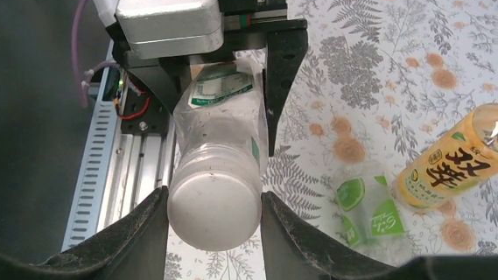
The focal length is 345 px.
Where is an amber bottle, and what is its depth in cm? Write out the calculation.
Pixel: (454, 168)
Opposite edges: (438, 139), (476, 184)
Size in pixels = sqrt((476 - 438)**2 + (184 - 139)**2) = 59 px
Actual size ~ 5.9 cm
Distance from the camera = focal length * actual size / size in pixels = 345 * 5.9 / 59 = 34.5 cm
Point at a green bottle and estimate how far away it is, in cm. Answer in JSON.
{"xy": [367, 207], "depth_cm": 40.4}
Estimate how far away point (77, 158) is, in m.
0.50
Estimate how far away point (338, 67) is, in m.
0.57
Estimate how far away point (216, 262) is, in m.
0.43
